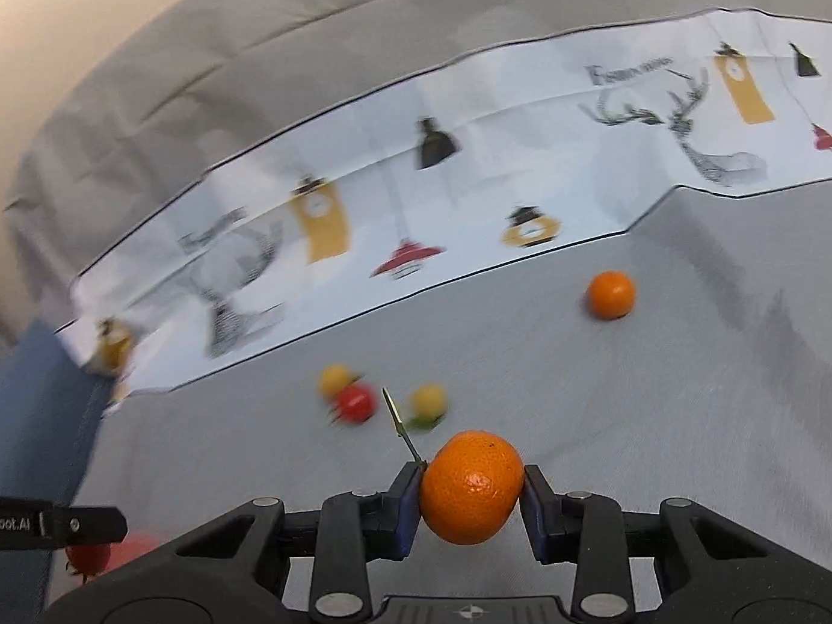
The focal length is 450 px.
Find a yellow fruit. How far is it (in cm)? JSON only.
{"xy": [338, 376], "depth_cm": 36.6}
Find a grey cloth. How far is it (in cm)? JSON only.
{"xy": [265, 48], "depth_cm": 41.1}
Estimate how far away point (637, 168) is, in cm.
43.0
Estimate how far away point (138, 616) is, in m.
0.043
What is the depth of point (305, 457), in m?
0.341
